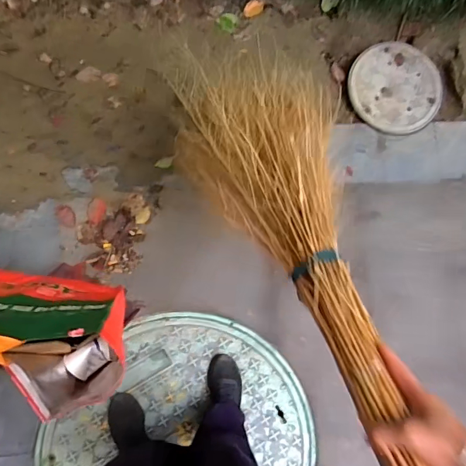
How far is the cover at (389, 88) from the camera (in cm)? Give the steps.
Endpoints: (347, 88), (442, 88)
Real size ≈ 32.8 cm
Size in pixels = 442 - 347 = 95 px
Focal length ≈ 420 px
Depth = focal length × real size / size in pixels = 420 × 32.8 / 95 = 145.0 cm
